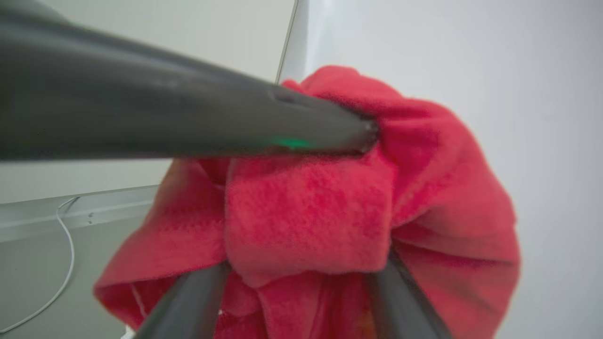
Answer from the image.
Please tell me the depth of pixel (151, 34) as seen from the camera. 48.2 centimetres
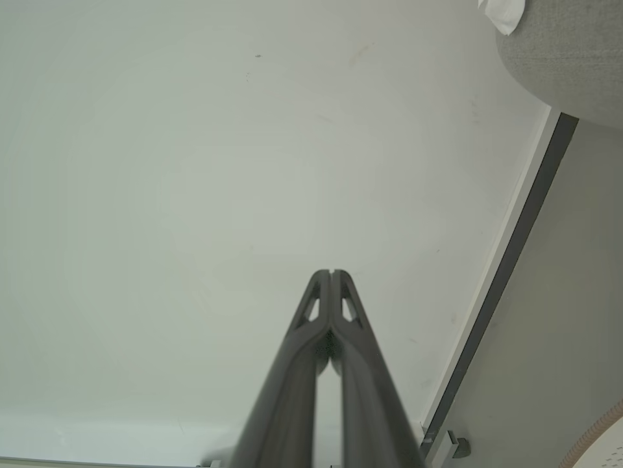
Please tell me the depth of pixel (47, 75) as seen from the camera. 55.3 centimetres
